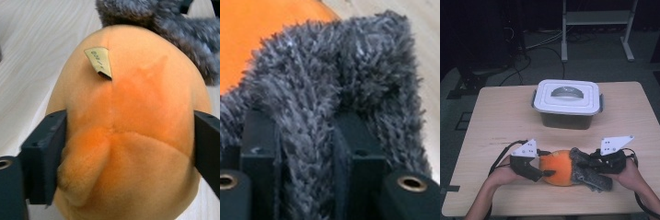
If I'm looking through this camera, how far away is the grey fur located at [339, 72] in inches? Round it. 3 inches, roughly.
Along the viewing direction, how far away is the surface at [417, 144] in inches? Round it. 4 inches or so.
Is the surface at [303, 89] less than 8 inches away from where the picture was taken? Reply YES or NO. YES.
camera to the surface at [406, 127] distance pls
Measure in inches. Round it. I'd estimate 4 inches.
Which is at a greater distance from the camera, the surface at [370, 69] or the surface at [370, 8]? The surface at [370, 8] is further away.
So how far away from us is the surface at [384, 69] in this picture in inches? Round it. Its depth is about 3 inches.
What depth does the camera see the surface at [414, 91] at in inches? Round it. Approximately 4 inches.
